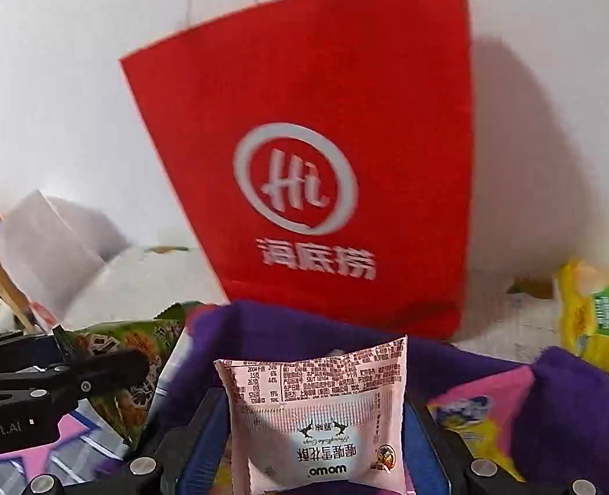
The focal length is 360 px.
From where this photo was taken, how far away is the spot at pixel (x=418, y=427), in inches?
3.3 in
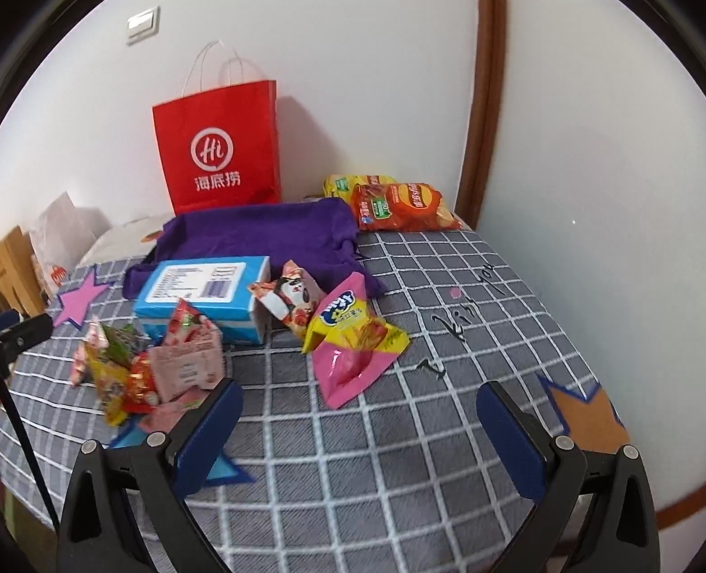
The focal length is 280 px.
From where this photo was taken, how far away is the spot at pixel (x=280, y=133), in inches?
20.9 in
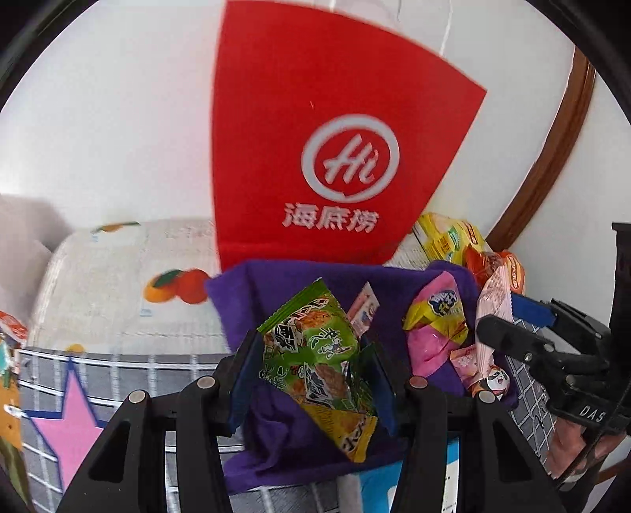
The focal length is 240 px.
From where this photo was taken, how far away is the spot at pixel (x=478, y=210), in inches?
18.5 in
